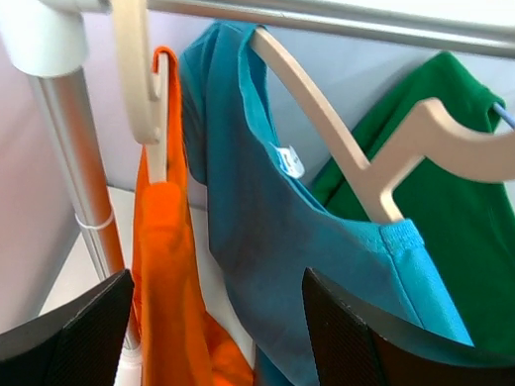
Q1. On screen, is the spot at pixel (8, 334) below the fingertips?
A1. Yes

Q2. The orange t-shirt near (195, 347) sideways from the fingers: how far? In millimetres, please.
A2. Left: 9 mm

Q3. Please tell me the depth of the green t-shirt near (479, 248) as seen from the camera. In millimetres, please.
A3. Approx. 293 mm

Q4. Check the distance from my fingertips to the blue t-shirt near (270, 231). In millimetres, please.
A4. Approx. 174 mm

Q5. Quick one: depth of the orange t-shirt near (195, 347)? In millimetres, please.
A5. Approx. 167 mm

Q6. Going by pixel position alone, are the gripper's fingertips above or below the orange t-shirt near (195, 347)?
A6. Above

